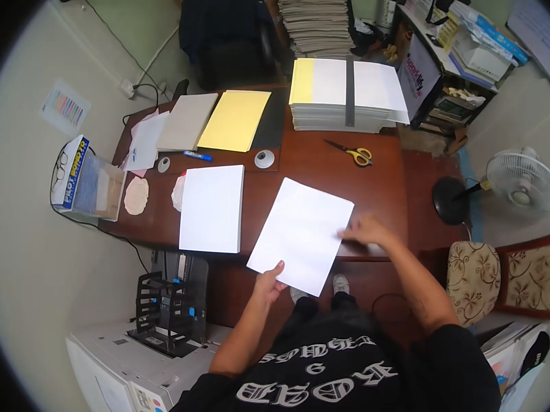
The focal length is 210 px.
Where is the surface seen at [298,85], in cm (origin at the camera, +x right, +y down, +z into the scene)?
(6.3, -36.2, 55.7)

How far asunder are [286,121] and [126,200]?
0.767 meters

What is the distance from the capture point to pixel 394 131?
2.070 feet

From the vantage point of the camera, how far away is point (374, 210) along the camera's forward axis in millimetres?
575

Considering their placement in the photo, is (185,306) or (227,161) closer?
(227,161)

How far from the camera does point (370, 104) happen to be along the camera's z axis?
501mm

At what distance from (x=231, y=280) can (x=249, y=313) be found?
2.015 ft

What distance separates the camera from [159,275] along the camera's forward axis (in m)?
1.021

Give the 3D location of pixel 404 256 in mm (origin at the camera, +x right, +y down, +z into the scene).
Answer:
(251, 99, 346)

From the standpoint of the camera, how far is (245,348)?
368 millimetres

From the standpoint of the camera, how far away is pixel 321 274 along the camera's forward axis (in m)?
0.526

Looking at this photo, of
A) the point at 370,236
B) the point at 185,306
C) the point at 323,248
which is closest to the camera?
the point at 370,236

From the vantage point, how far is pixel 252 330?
0.412 meters

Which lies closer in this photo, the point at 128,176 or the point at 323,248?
the point at 323,248

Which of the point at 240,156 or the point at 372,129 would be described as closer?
the point at 372,129

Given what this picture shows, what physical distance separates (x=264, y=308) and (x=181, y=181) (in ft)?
1.748

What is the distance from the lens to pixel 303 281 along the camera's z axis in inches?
20.86

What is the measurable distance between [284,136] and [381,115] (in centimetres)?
33.3

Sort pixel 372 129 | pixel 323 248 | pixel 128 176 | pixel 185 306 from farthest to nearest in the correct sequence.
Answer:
pixel 185 306 → pixel 128 176 → pixel 372 129 → pixel 323 248

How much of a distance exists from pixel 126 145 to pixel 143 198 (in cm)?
36.4

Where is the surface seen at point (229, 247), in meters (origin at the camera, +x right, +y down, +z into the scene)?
(-0.136, 0.124, 0.611)

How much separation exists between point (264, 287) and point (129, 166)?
0.850 m

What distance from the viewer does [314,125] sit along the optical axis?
25.44 inches
